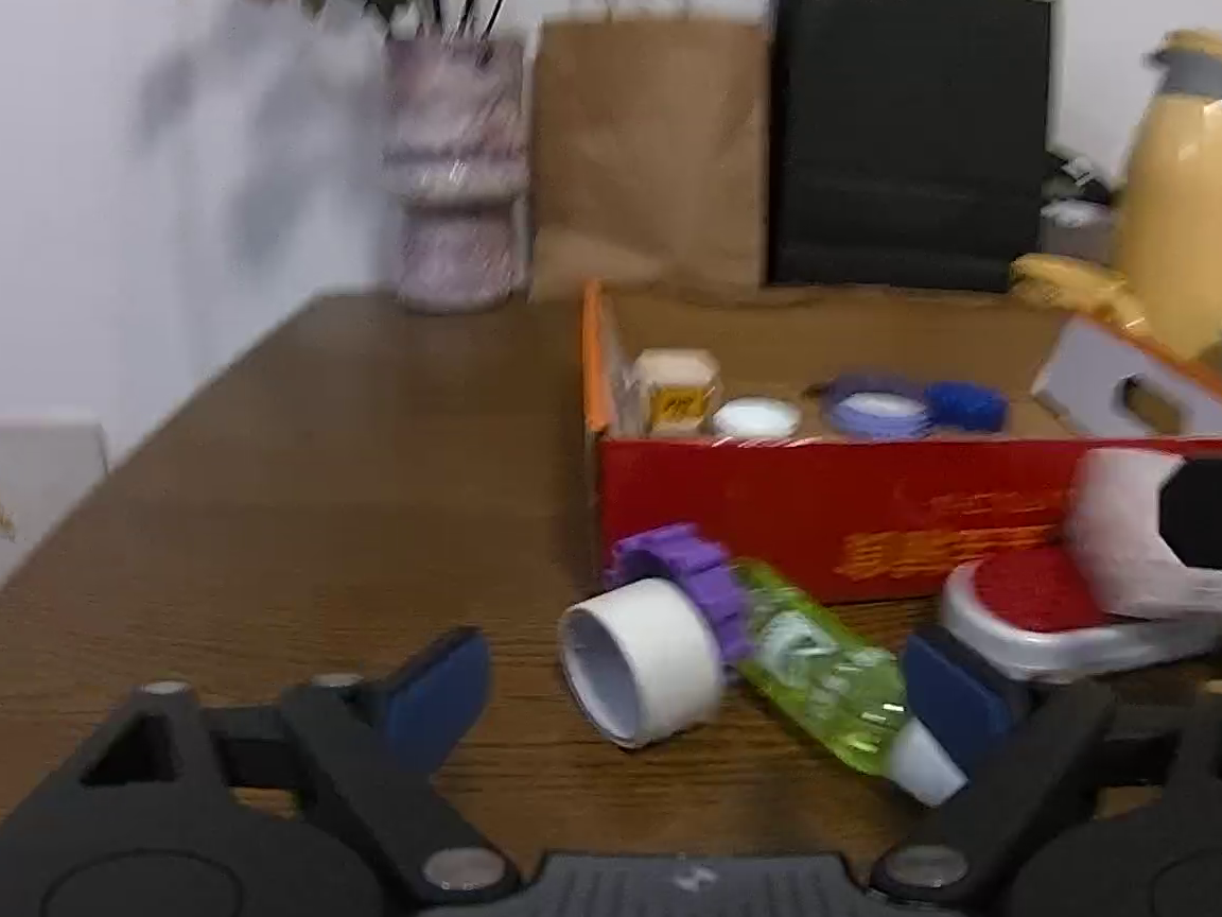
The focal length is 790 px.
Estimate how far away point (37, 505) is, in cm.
78.6
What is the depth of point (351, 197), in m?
0.71
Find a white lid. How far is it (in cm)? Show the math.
Position in the image: (754, 417)
Edge pixels: (712, 419), (801, 419)
Size in the image = 801 - 712 = 89 px
True size ~ 4.7 cm
Distance = focal length * true size / size in the image = 790 * 4.7 / 89 = 41.7 cm
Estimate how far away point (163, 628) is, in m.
0.25
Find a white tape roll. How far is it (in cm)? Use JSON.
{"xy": [645, 670], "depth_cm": 20.5}
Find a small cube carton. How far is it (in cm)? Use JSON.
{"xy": [671, 394], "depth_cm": 42.2}
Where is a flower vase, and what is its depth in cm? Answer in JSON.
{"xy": [453, 190], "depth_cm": 60.6}
